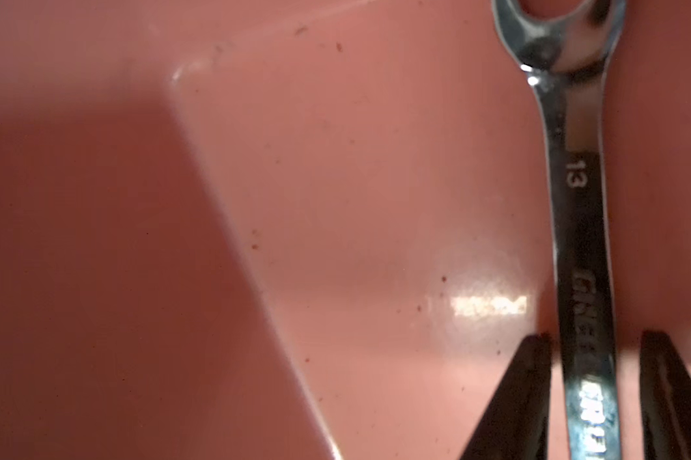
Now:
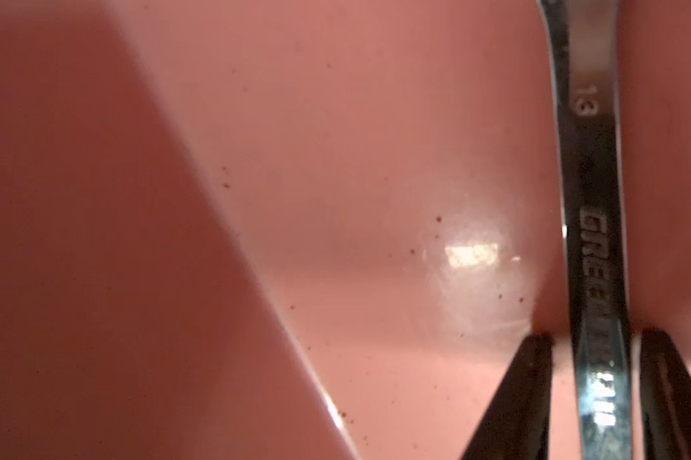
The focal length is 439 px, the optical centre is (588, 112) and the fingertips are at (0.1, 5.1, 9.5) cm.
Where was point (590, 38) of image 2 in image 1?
[580, 122]
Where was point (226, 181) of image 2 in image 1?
[255, 242]
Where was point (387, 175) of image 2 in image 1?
[403, 239]
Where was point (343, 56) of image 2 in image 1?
[369, 138]
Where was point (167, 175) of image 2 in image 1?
[209, 239]
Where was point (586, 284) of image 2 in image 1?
[577, 340]
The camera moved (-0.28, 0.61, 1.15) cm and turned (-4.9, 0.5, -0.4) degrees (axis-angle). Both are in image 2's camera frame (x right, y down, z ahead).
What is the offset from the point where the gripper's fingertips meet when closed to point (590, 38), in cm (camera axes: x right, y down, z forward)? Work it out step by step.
Same point in image 1: (580, 122)
Lens distortion: small, but non-square pixels can throw off triangulation
Estimated depth ≈ 7.6 cm
Right of the camera = (x - centre x) × depth / focal length = (590 - 588) × 7.6 / 439 = 0.0 cm
Down from the camera = (y - centre y) × depth / focal length = (38 - 112) × 7.6 / 439 = -1.3 cm
From the fingertips = (right, down, depth) - fingertips = (0.0, -1.3, 7.6) - (0.1, 5.1, 9.5) = (-0.1, -6.4, -1.9) cm
Would the fingertips close on that exact spot? no
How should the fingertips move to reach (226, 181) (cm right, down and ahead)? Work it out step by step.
Same point in image 1: (255, 242)
Lens distortion: small
With the camera's turn undone = (255, 242) rotated by (4.9, -0.5, 0.4) degrees = (255, 201)
Disparity in x = 255 - 226 = 29 px
Pixels from centre = 255 - 588 = -333 px
Depth = (focal length × move right - pixels from centre × move ahead) / disparity = (439 × (-0.28) - (-333) × 1.15) / 29 = (-122.92 - (-382.95)) / 29 = 260.03 / 29 = 9.0 cm
Right of the camera = (x - centre x) × depth / focal length = (226 - 588) × 9.0 / 439 = -7.4 cm
Down from the camera = (y - centre y) × depth / focal length = (181 - 112) × 9.0 / 439 = 1.4 cm
From the fingertips = (right, down, depth) - fingertips = (-7.4, 1.4, 9.0) - (0.1, 5.1, 9.5) = (-7.5, -3.7, -0.5) cm
Would the fingertips close on that exact spot? no
